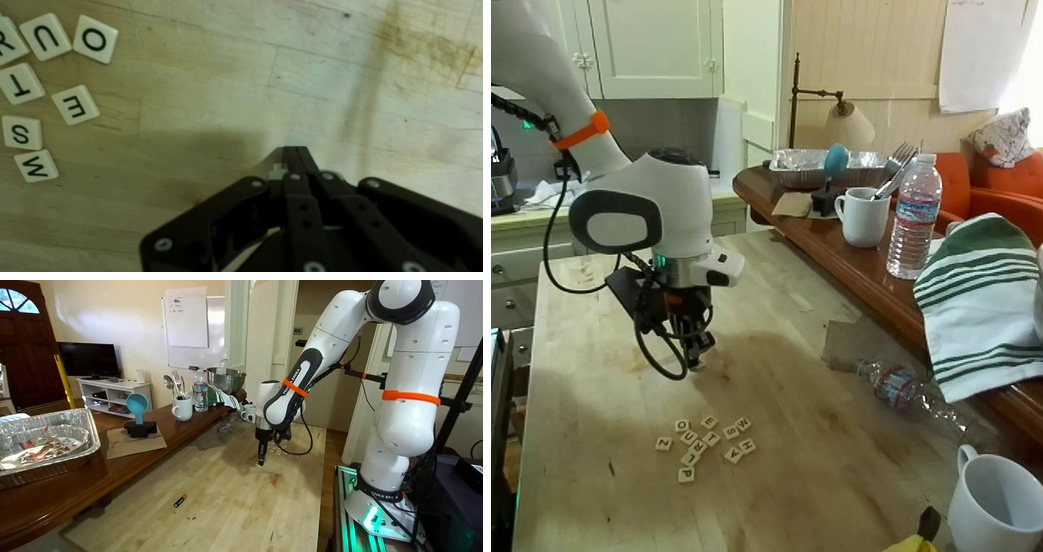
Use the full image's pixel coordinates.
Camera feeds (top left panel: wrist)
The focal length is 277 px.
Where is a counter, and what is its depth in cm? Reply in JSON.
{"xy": [211, 87], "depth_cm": 15.8}
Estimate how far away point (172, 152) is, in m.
0.17
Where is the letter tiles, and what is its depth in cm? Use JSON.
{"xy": [76, 104], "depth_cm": 15.4}
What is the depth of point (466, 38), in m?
0.15
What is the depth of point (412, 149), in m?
0.18
